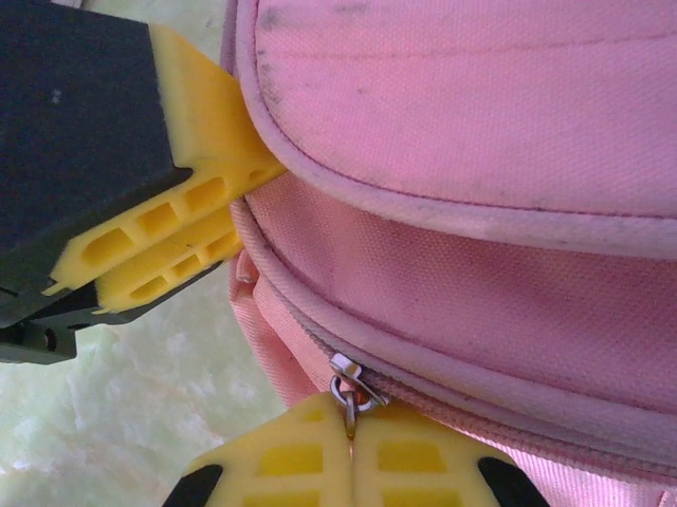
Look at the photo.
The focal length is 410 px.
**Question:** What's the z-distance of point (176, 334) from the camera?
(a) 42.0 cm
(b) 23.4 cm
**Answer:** (b) 23.4 cm

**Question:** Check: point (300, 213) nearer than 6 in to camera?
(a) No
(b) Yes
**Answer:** (b) Yes

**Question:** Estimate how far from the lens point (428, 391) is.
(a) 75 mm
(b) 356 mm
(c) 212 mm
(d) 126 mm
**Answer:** (a) 75 mm

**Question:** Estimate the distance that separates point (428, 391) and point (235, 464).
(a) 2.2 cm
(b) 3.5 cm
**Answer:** (b) 3.5 cm

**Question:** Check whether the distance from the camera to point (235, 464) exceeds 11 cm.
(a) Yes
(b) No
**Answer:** (b) No

